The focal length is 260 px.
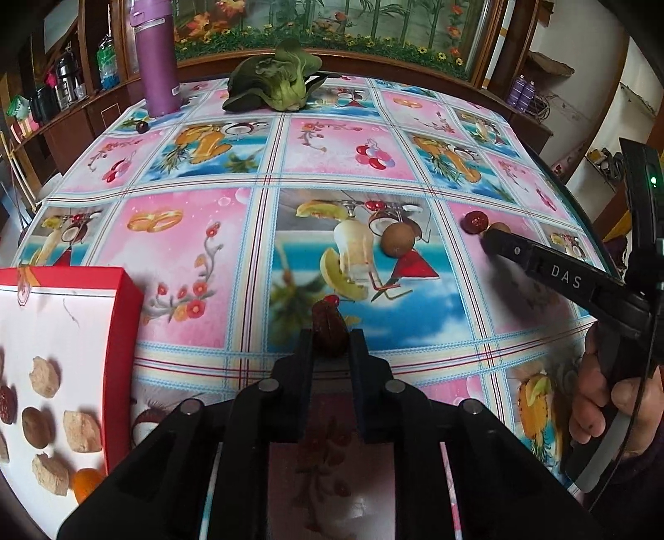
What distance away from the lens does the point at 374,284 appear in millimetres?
152

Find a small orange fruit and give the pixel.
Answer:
(86, 482)

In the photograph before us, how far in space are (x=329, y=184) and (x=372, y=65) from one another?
1082 mm

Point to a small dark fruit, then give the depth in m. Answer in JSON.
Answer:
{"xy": [142, 126], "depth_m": 0.237}

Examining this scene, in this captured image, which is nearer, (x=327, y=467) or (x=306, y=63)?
(x=327, y=467)

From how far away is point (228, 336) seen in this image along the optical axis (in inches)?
4.90

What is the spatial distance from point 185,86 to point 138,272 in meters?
0.484

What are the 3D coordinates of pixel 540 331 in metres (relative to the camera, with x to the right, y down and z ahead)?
(0.165, 0.045, 0.145)

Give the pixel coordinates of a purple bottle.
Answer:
(155, 57)

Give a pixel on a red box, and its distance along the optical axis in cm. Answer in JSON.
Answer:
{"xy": [124, 332], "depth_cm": 9.9}

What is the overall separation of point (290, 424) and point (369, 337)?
7.6 cm

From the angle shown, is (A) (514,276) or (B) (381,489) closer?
(B) (381,489)

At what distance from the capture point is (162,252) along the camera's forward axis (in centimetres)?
14.7

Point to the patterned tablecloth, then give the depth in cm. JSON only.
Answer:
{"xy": [199, 258], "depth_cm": 14.8}

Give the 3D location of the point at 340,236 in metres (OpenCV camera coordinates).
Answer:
(0.008, -0.025, 0.169)

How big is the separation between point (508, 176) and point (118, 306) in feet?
1.414

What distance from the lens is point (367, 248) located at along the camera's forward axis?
0.166 metres

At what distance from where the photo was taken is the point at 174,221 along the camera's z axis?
0.162m

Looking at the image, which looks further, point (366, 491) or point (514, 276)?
point (514, 276)

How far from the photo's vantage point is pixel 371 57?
820mm

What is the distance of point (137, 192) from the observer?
0.176 metres

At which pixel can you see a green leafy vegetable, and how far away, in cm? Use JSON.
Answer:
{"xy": [278, 79], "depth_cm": 23.4}

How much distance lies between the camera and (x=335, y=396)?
114 mm
